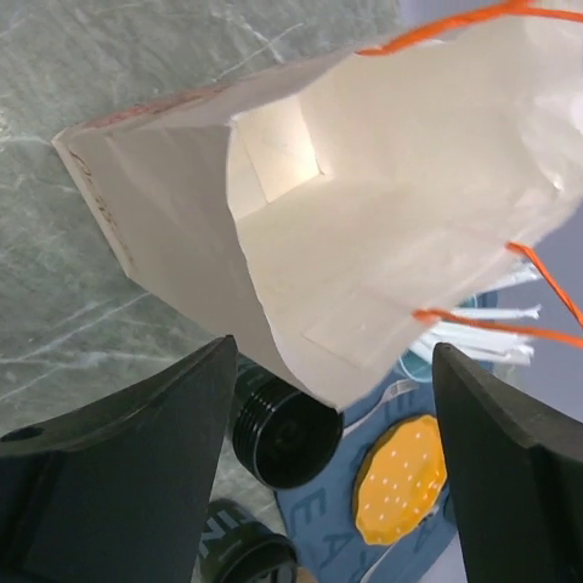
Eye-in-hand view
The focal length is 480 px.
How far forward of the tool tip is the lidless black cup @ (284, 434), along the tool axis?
9.7 cm
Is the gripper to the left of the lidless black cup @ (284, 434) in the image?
no
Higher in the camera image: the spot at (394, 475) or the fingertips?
the fingertips
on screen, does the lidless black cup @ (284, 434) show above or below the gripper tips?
below
